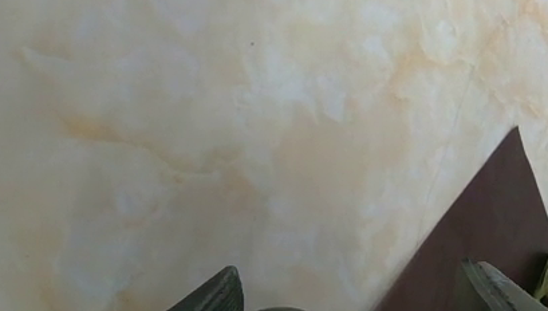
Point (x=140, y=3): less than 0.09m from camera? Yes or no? No.
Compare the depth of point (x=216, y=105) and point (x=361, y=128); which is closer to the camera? Point (x=216, y=105).
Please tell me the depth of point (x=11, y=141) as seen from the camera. Approx. 0.174m.
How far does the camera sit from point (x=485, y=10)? Approx. 0.315m.
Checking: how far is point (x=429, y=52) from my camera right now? Approx. 0.284m.
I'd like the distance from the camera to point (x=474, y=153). Approx. 0.307m.
